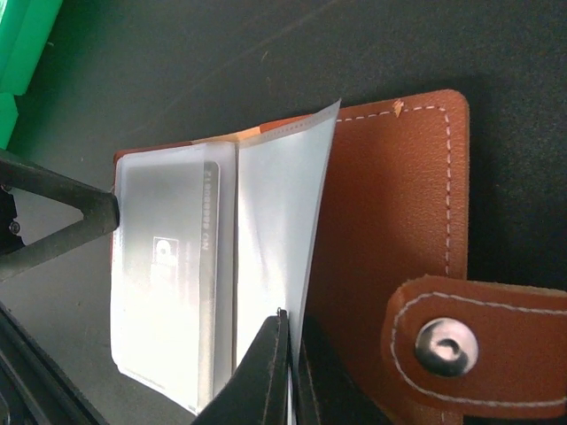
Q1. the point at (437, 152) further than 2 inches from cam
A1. Yes.

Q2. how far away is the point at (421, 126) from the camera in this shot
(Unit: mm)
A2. 74 millimeters.

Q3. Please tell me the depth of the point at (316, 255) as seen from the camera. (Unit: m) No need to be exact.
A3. 0.09 meters.

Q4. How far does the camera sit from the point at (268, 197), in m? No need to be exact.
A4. 0.10 meters.

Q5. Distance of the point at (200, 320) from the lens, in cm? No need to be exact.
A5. 11 centimeters.

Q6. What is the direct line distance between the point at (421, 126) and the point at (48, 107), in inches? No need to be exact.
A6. 11 inches.

